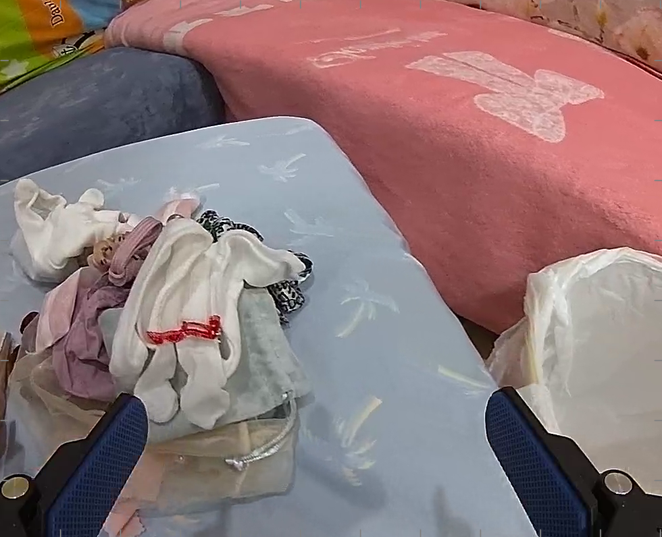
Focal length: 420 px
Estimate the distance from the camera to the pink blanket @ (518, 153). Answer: ~35.6 centimeters
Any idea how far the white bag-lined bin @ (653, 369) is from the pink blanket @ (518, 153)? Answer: ~25.4 centimeters
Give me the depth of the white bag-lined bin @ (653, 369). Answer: ~31.5 centimeters
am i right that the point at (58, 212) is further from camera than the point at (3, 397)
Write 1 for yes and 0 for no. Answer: 1
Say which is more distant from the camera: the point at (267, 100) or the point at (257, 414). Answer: the point at (267, 100)
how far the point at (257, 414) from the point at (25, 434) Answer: ~15.5 centimeters
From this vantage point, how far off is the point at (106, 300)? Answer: ~19.2 centimeters
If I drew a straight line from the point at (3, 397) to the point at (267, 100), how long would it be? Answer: ~50.8 centimeters
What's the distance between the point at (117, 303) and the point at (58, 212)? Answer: ~12.9 centimeters
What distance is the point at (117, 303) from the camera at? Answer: ~19.3 centimeters
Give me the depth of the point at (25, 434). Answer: ~19.1 centimeters
